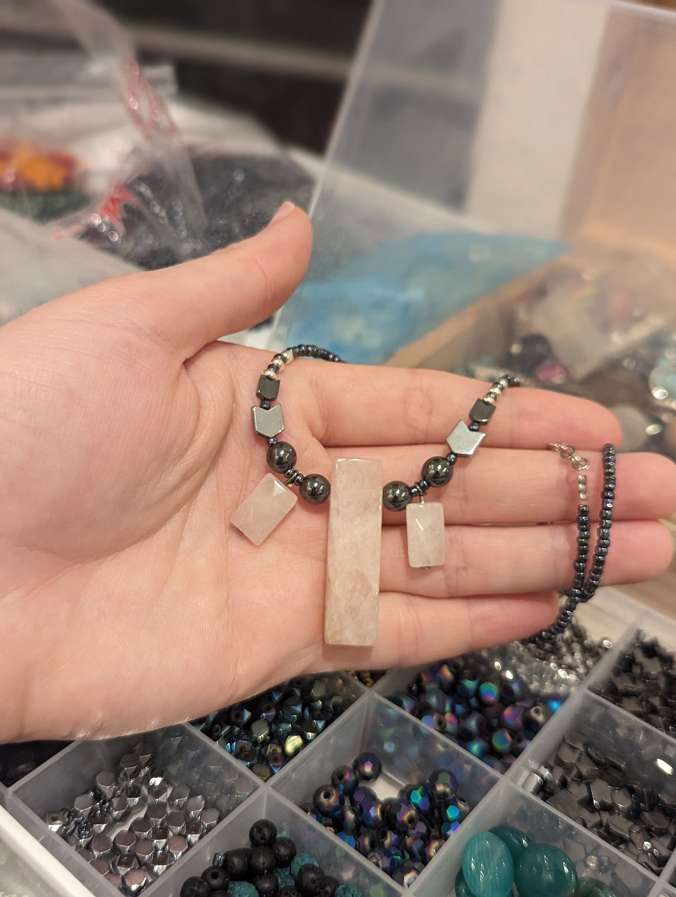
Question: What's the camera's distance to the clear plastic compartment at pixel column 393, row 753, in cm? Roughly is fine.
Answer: 25 cm

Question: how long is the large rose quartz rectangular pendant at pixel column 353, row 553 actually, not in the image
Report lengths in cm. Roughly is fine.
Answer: 4 cm

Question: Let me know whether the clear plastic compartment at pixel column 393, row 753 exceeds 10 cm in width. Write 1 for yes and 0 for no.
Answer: 0

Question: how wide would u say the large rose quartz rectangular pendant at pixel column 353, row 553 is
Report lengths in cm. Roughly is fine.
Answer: 1 cm

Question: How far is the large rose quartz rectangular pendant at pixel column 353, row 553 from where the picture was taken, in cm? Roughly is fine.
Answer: 24 cm

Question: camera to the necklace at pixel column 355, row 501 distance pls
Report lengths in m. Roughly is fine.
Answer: 0.24 m

